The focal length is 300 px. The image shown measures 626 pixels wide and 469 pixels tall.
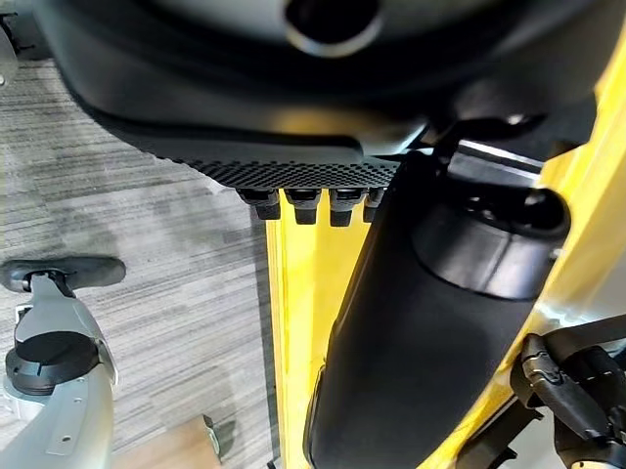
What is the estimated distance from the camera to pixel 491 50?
3.8 centimetres

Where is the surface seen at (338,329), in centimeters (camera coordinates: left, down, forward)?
(-0.3, 2.0, 7.1)

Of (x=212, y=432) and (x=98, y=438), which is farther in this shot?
(x=212, y=432)

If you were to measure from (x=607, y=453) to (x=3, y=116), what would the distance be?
836 mm

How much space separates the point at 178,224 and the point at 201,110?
2.128 ft

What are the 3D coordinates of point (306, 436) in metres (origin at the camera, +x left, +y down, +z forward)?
(0.006, 0.061, 0.095)

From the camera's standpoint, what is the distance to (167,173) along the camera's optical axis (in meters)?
0.575

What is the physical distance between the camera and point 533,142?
0.047 meters

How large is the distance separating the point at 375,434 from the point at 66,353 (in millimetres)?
383

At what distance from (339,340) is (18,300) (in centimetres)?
73.8

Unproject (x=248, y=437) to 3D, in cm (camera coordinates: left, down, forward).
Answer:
(28.0, 69.5, 107.5)

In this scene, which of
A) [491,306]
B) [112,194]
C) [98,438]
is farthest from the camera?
[112,194]

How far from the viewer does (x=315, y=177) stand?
0.083m

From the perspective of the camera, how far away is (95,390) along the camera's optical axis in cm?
29.9

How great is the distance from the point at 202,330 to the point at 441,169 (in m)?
0.828

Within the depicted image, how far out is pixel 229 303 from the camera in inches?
30.62

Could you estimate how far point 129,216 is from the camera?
57.3 cm

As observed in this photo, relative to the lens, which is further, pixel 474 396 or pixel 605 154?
pixel 605 154

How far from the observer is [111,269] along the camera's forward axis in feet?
1.899

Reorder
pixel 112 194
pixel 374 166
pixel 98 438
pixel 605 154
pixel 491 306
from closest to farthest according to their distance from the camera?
1. pixel 491 306
2. pixel 374 166
3. pixel 605 154
4. pixel 98 438
5. pixel 112 194

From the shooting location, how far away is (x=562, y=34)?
36 millimetres

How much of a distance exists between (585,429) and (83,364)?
0.499 metres

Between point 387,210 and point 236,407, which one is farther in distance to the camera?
point 236,407
